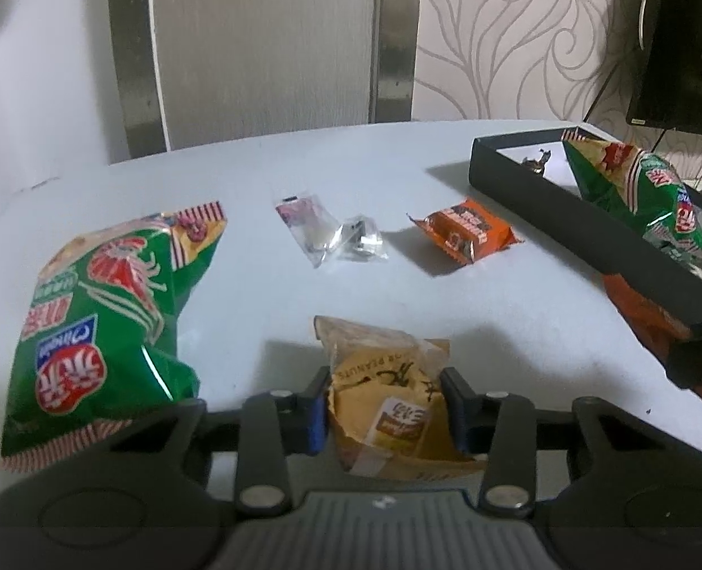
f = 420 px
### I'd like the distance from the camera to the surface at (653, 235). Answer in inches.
That's 8.8 inches.

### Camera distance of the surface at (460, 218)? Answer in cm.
Roughly 26.8 centimeters from the viewpoint.

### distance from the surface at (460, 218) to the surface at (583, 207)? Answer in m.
roughly 0.090 meters

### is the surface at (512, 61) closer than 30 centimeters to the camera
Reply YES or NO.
NO

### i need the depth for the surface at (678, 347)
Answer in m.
It's 0.115 meters away.

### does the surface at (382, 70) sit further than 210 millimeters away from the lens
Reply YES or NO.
YES

